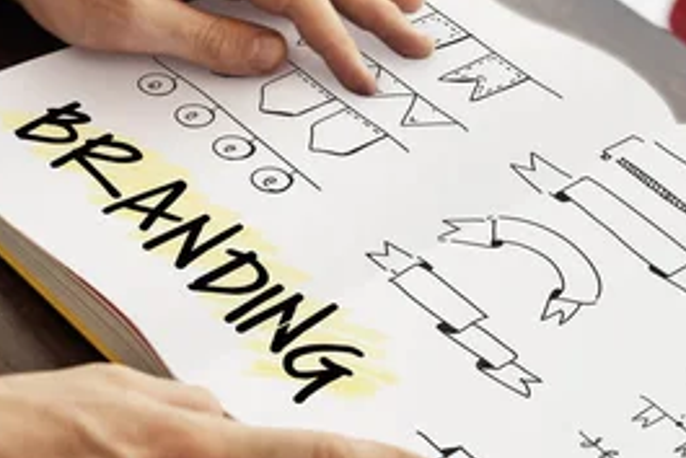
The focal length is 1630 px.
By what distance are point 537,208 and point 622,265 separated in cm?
5

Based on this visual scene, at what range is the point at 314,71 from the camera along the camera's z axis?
84 centimetres

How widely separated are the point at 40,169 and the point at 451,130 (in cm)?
20

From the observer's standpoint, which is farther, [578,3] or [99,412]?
[578,3]

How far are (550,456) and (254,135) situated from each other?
0.76 feet

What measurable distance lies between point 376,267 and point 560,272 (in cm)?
8

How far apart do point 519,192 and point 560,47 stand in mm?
122

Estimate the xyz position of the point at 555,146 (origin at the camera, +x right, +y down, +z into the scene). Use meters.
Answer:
(0.10, -0.04, 0.79)

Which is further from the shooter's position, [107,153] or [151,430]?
[107,153]

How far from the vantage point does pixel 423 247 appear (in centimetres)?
73

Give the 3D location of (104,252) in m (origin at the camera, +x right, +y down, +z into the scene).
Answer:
(-0.10, 0.01, 0.72)

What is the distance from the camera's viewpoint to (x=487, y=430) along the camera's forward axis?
0.66m

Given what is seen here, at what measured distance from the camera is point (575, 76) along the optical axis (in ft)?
2.74

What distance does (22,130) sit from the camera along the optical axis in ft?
2.58

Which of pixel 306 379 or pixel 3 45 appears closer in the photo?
pixel 306 379

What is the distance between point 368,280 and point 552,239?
3.5 inches

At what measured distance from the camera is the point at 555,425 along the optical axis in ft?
2.17

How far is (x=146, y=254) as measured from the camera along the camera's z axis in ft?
2.37

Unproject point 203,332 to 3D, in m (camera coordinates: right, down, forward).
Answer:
(-0.06, 0.04, 0.69)

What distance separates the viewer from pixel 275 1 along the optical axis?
834 millimetres

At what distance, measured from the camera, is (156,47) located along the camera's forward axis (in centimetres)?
83
